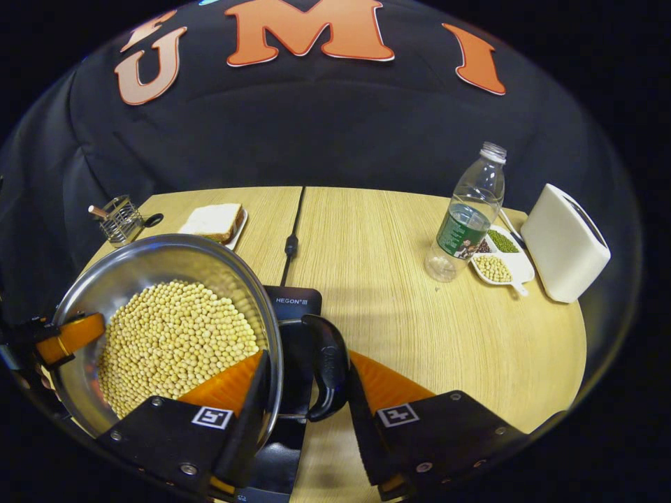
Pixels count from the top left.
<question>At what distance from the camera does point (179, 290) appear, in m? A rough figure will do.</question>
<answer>The camera is 0.19 m from point (179, 290).</answer>
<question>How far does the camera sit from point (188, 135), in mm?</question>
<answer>380 mm.</answer>
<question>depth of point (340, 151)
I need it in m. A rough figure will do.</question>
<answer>I'd estimate 0.47 m.</answer>
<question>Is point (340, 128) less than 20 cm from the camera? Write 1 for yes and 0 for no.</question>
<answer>0</answer>
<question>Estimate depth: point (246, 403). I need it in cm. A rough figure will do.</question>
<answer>Approximately 7 cm.</answer>
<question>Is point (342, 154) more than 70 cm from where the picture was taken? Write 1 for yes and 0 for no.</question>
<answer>0</answer>
